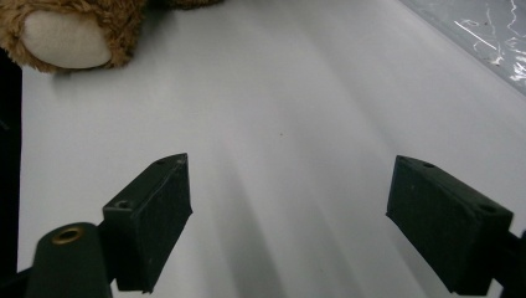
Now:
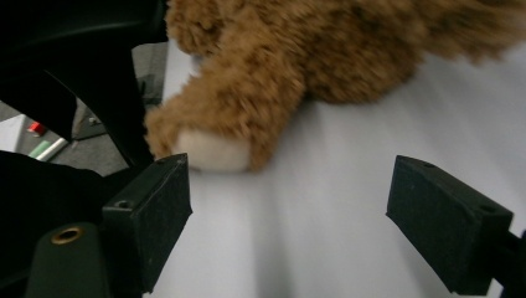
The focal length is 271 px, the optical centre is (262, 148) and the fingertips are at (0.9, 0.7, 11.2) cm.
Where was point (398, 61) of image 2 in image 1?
out of view
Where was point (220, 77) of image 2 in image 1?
out of view
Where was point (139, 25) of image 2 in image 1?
out of view
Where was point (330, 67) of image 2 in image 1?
out of view
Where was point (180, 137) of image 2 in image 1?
[25, 21]
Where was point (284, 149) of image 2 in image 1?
[146, 47]
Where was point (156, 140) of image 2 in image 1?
[2, 31]
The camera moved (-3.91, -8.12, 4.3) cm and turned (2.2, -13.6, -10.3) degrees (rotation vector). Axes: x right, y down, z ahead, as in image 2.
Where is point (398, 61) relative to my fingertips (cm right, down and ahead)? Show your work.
Same point in image 1: out of view, so can't triangulate
Depth by eye ≈ 16.8 cm
Right of the camera = (x - centre x) × depth / focal length = (398 - 262) × 16.8 / 271 = 8.4 cm
Down from the camera = (y - centre y) × depth / focal length = (61 - 148) × 16.8 / 271 = -5.4 cm
Offset = (right, down, depth) - fingertips = (8.4, -5.4, 16.8) - (0.9, 0.7, 11.2) = (7.5, -6.1, 5.6) cm
Between the fingers? no
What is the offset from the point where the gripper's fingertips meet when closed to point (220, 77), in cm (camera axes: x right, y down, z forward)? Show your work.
Same point in image 1: out of view, so can't triangulate
Depth by eye ≈ 15.3 cm
Right of the camera = (x - centre x) × depth / focal length = (220 - 262) × 15.3 / 271 = -2.4 cm
Down from the camera = (y - centre y) × depth / focal length = (77 - 148) × 15.3 / 271 = -4.0 cm
Offset = (right, down, depth) - fingertips = (-2.4, -4.0, 15.3) - (0.9, 0.7, 11.2) = (-3.3, -4.7, 4.1) cm
Between the fingers? no
